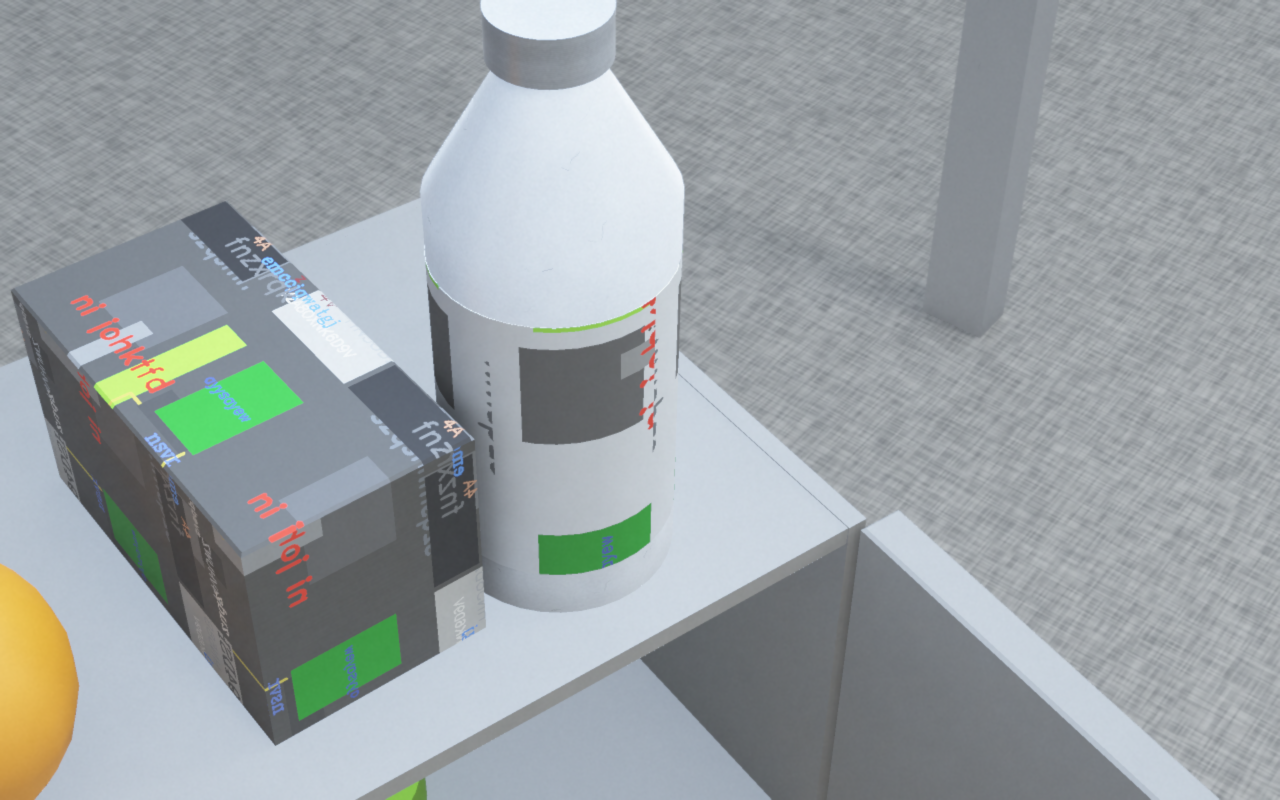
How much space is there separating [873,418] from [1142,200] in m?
0.591

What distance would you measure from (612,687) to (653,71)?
224.3cm

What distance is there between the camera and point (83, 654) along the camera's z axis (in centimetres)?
51.6

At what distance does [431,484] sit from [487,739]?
0.239 feet

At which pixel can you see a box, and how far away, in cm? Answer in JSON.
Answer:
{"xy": [258, 464], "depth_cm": 46.8}

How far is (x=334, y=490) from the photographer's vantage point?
1.516 feet

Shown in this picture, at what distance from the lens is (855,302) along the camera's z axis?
2486 millimetres

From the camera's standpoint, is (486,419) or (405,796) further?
(405,796)

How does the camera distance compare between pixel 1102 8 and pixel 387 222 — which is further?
pixel 1102 8

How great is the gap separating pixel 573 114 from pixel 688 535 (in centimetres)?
15.1

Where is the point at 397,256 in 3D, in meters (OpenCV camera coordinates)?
(-0.079, -0.047, 0.640)

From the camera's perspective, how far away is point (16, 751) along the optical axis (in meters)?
0.443

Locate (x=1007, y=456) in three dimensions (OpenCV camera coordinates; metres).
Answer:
(0.426, 0.065, 2.284)

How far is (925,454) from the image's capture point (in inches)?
89.94

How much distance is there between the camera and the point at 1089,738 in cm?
50.0

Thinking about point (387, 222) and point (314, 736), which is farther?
point (387, 222)

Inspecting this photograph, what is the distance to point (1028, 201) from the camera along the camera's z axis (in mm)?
2647

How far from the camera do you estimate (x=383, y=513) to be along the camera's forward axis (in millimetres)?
470
